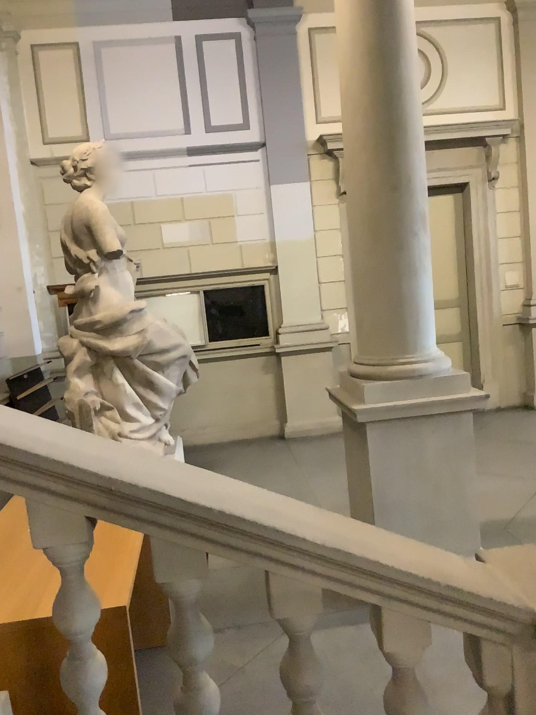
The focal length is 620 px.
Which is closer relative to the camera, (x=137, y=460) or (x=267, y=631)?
(x=137, y=460)

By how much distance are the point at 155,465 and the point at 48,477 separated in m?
0.25

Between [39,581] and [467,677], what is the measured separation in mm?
1877

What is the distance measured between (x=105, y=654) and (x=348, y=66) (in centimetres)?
352

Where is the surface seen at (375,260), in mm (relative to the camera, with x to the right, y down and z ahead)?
(704, -637, 4036)

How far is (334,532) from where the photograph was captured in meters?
1.51

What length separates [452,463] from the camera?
4.10 metres

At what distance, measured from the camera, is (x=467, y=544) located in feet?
13.7

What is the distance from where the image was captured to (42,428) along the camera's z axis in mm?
1503

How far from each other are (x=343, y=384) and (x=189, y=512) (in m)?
2.73

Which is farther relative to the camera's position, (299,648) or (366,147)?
(366,147)

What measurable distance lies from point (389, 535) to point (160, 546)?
0.59m

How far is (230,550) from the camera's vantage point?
1484 mm

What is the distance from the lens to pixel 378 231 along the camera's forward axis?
4003 millimetres

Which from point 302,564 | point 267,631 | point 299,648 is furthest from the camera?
point 267,631

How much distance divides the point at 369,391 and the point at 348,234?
40.6 inches

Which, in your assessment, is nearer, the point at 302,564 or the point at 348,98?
the point at 302,564

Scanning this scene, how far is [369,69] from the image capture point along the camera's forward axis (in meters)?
3.85

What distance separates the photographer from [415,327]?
4051 millimetres

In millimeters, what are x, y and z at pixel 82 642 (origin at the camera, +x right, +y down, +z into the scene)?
(-447, 688, 1496)

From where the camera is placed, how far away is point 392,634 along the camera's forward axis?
5.30 feet

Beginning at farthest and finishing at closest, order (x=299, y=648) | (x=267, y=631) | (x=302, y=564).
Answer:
(x=267, y=631) → (x=299, y=648) → (x=302, y=564)

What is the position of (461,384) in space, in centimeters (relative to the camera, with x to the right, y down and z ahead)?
(128, 18, 405)
